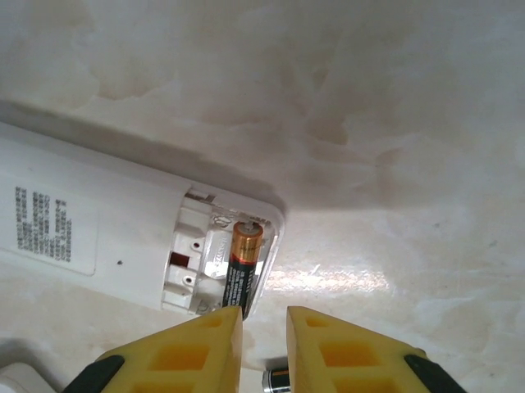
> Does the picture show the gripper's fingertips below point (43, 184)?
yes
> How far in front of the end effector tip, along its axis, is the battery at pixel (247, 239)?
1.0 in
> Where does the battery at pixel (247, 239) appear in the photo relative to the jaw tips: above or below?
above
